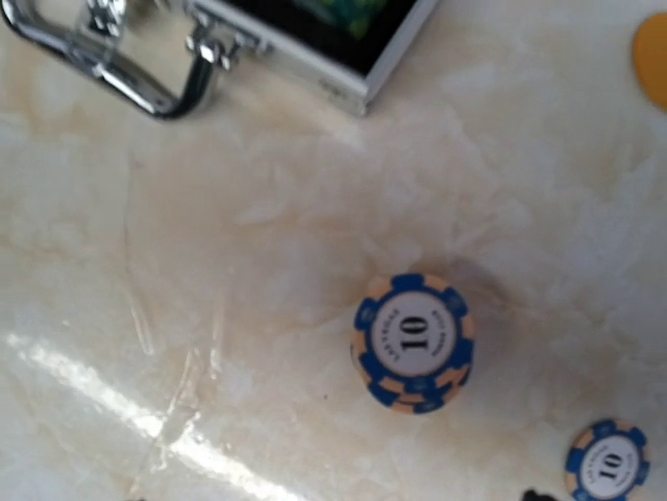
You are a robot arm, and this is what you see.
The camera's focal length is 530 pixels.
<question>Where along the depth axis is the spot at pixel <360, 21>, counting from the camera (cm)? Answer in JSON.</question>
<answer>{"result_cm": 16.6}</answer>
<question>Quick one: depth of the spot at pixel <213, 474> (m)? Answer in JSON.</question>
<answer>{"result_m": 0.196}</answer>
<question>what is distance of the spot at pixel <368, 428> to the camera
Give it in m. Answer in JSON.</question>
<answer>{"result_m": 0.198}</answer>
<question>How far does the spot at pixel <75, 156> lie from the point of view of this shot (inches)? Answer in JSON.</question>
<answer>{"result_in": 7.7}</answer>
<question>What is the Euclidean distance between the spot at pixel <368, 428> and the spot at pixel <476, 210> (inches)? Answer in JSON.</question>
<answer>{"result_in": 3.7}</answer>
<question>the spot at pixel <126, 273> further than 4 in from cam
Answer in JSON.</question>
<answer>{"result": true}</answer>
